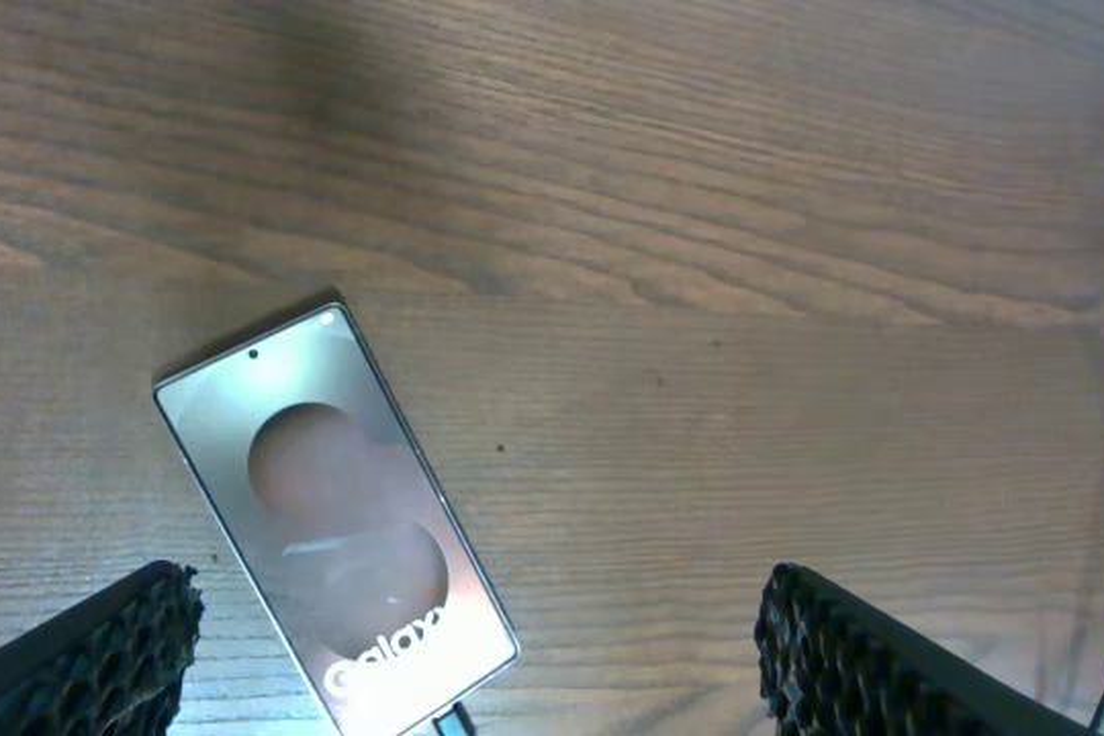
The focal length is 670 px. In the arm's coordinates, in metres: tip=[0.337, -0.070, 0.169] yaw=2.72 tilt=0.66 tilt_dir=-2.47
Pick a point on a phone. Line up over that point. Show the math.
Phone: pixel (285, 420)
Where the gripper would land: (327, 504)
Error right in the image: about -0.018 m
Error up in the image: about 0.033 m
Image right, in the arm's axes = (cos(yaw), sin(yaw)) = (cos(2.72), sin(2.72)) = (-0.912, 0.409)
Image up, in the arm's axes = (-sin(yaw), cos(yaw)) = (-0.409, -0.912)
Move = error right * image right + error up * image up = -0.018 * (-0.912, 0.409) + 0.033 * (-0.409, -0.912) = (0.003, -0.037) m
New position = tip + move = (0.337, -0.070) + (0.003, -0.037) = (0.340, -0.107) m
Distance to move = sqrt(0.003^2 + (-0.037)^2) = 0.037 m
Lined up before the move (within 0.02 m)? 0.037 >= 0.02, so no
